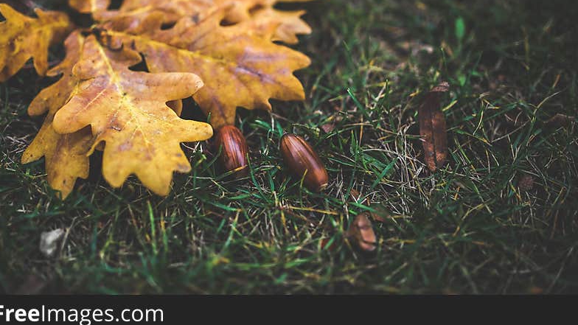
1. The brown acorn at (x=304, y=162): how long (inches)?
1 inch.
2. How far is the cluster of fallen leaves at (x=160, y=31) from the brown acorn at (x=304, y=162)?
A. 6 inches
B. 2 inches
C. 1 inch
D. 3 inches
D
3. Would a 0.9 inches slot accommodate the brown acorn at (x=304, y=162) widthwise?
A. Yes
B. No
A
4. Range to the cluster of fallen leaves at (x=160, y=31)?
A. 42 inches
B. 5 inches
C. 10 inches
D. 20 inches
C
